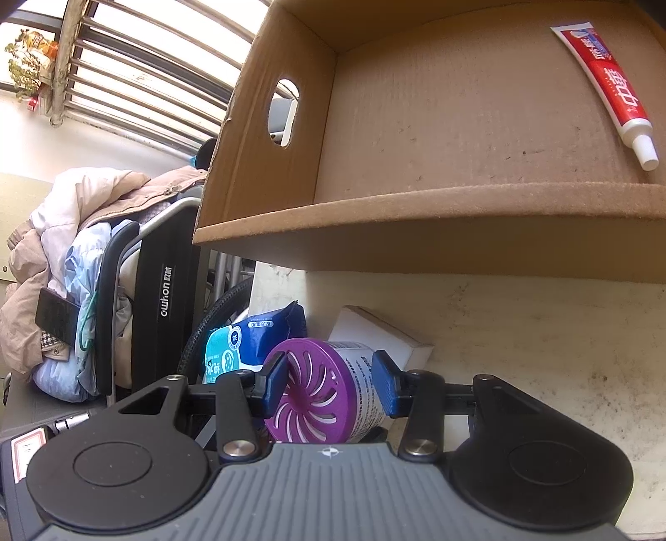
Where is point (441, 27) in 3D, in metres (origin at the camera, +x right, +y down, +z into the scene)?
(0.105, -0.250, 0.212)

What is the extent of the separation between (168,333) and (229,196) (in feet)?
1.223

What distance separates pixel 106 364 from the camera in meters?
0.374

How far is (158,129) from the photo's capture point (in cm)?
104.1

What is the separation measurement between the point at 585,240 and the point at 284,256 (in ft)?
0.558

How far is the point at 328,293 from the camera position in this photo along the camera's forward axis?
0.256 metres

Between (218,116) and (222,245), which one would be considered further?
(218,116)

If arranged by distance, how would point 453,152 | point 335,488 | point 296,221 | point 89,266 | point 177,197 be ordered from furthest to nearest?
point 177,197, point 89,266, point 453,152, point 296,221, point 335,488

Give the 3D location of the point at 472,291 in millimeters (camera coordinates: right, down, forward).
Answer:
(88, 4, 183)

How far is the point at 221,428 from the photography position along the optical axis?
6.4cm

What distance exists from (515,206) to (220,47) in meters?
0.848

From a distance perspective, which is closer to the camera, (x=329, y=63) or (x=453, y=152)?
(x=453, y=152)

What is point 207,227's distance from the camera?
0.181 m

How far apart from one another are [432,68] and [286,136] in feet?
0.483

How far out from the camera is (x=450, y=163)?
201mm

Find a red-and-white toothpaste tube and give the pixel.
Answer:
(608, 92)

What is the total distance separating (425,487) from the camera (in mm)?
46

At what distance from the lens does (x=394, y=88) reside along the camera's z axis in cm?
23.9
